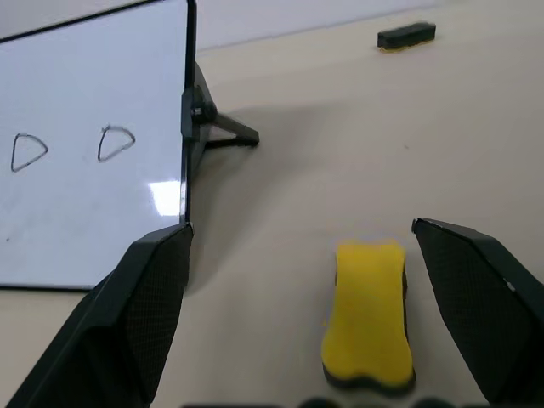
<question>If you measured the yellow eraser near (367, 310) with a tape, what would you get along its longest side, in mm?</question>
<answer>65mm</answer>
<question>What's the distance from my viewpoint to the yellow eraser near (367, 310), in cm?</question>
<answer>14.5cm</answer>
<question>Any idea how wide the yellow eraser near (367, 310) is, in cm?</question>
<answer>3.2cm</answer>
